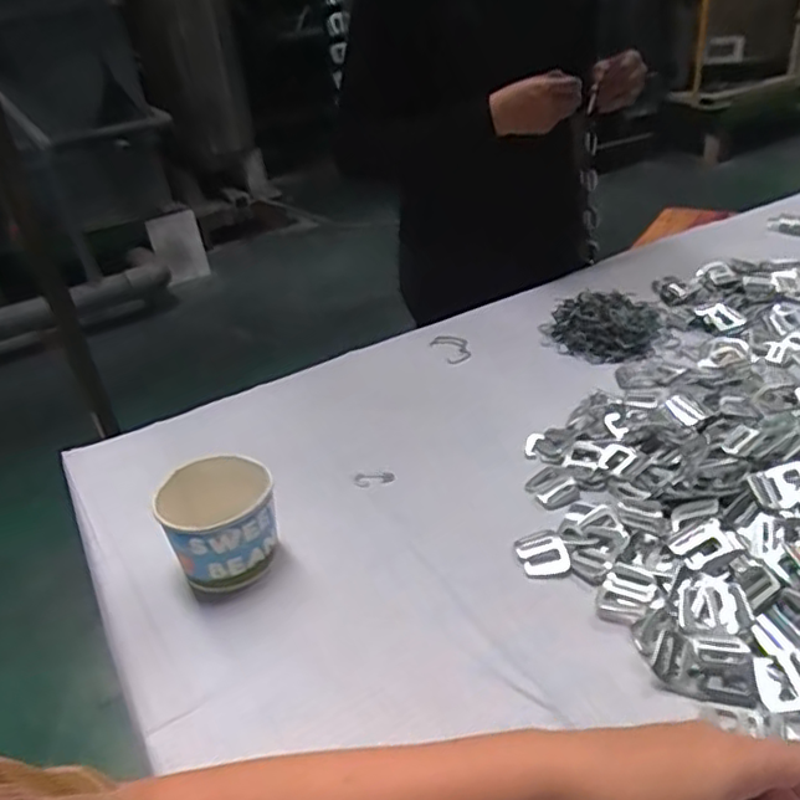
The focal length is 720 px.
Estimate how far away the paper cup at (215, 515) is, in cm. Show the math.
Endpoints: (215, 455), (215, 593)
Actual size: about 11.3 cm
Apparent size = 593 - 455 = 138 px
Depth = focal length * actual size / apparent size = 720 * 11.3 / 138 = 59.0 cm
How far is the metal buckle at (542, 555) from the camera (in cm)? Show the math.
Endpoints: (515, 554), (570, 554)
Actual size: about 4.3 cm
Apparent size = 570 - 515 = 55 px
Depth = focal length * actual size / apparent size = 720 * 4.3 / 55 = 56.3 cm
